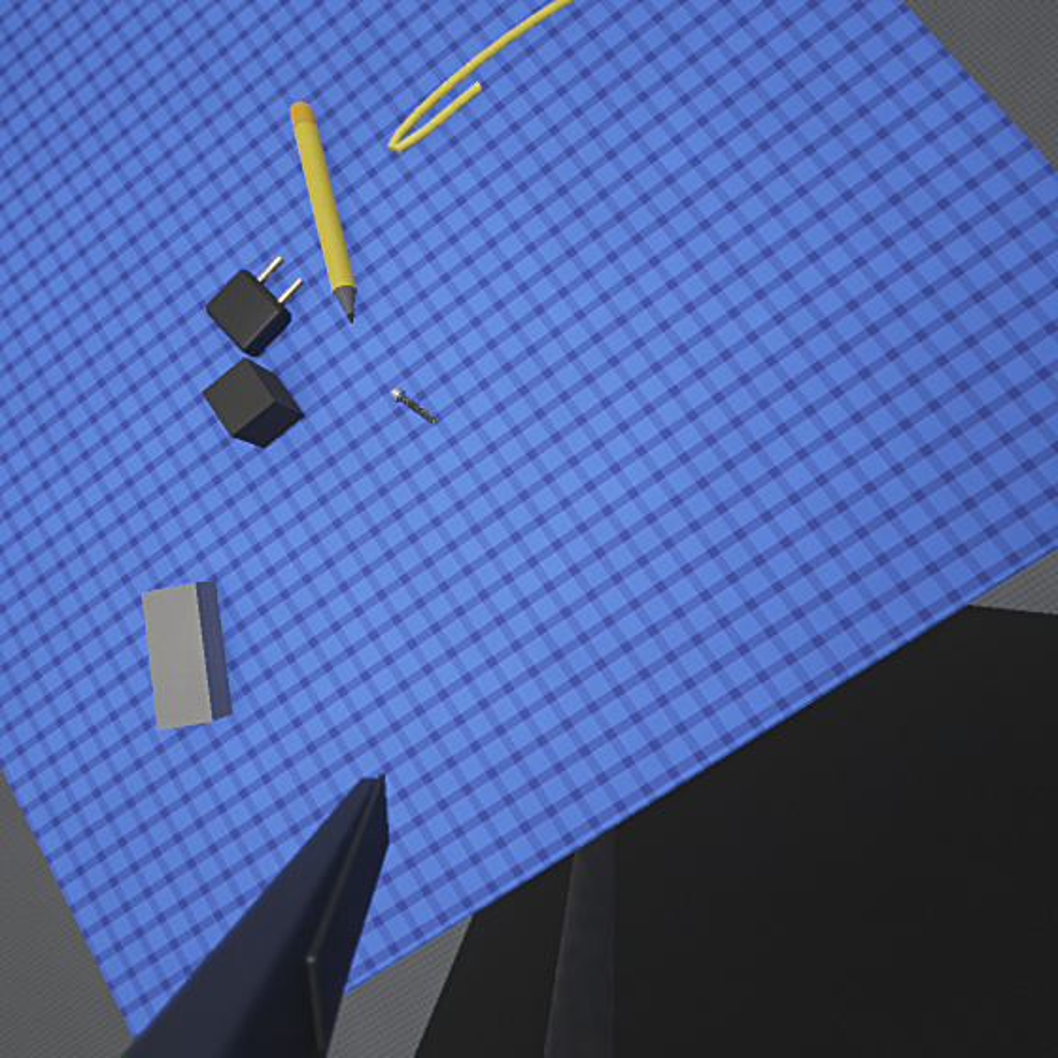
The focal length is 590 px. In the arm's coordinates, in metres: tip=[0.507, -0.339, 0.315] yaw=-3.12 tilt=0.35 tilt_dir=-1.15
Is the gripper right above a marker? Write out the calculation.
Marker: at (324, 206)
Going straight down, the gripper lands at: (651, 640)
Gap right in the image ≈ -0.179 m
Gap up in the image ≈ 0.239 m
Image right, in the arm's axes = (cos(yaw), sin(yaw)) = (cos(-3.12), sin(-3.12)) = (-1.000, -0.022)
Image up, in the arm's axes = (-sin(yaw), cos(yaw)) = (0.022, -1.000)
Move = gap right × image right + gap up × image up = -0.179 × (-1.000, -0.022) + 0.239 × (0.022, -1.000) = (0.184, -0.235) m
Goal = tip + move = (0.507, -0.339) + (0.184, -0.235) = (0.691, -0.574) m
Length of the move = √(0.184² + (-0.235)²) = 0.298 m
Lined up (within 0.02 m)? 0.298 ≥ 0.02, so no
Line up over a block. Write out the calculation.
Block: at (186, 654)
Going straight down, the gripper lands at: (651, 640)
Gap right in the image ≈ -0.251 m
Gap up in the image ≈ -0.011 m
Image right, in the arm's axes = (cos(yaw), sin(yaw)) = (cos(-3.12), sin(-3.12)) = (-1.000, -0.022)
Image up, in the arm's axes = (-sin(yaw), cos(yaw)) = (0.022, -1.000)
Move = gap right × image right + gap up × image up = -0.251 × (-1.000, -0.022) + (-0.011) × (0.022, -1.000) = (0.251, 0.017) m
Goal = tip + move = (0.507, -0.339) + (0.251, 0.017) = (0.758, -0.322) m
Length of the move = √(0.251² + 0.017²) = 0.252 m
Lined up before the move (within 0.02 m)? 0.252 ≥ 0.02, so no
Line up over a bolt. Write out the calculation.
Bolt: at (412, 405)
Going straight down, the gripper lands at: (651, 640)
Gap right in the image ≈ -0.128 m
Gap up in the image ≈ 0.126 m
Image right, in the arm's axes = (cos(yaw), sin(yaw)) = (cos(-3.12), sin(-3.12)) = (-1.000, -0.022)
Image up, in the arm's axes = (-sin(yaw), cos(yaw)) = (0.022, -1.000)
Move = gap right × image right + gap up × image up = -0.128 × (-1.000, -0.022) + 0.126 × (0.022, -1.000) = (0.131, -0.123) m
Goal = tip + move = (0.507, -0.339) + (0.131, -0.123) = (0.638, -0.462) m
Length of the move = √(0.131² + (-0.123)²) = 0.180 m
Lined up before the move (within 0.02 m)? 0.180 ≥ 0.02, so no
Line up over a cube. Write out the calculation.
Cube: at (252, 403)
Going straight down, the gripper lands at: (651, 640)
Gap right in the image ≈ -0.207 m
Gap up in the image ≈ 0.124 m
Image right, in the arm's axes = (cos(yaw), sin(yaw)) = (cos(-3.12), sin(-3.12)) = (-1.000, -0.022)
Image up, in the arm's axes = (-sin(yaw), cos(yaw)) = (0.022, -1.000)
Move = gap right × image right + gap up × image up = -0.207 × (-1.000, -0.022) + 0.124 × (0.022, -1.000) = (0.210, -0.119) m
Goal = tip + move = (0.507, -0.339) + (0.210, -0.119) = (0.717, -0.458) m
Length of the move = √(0.210² + (-0.119)²) = 0.241 m
Lined up before the move (within 0.02 m)? 0.241 ≥ 0.02, so no
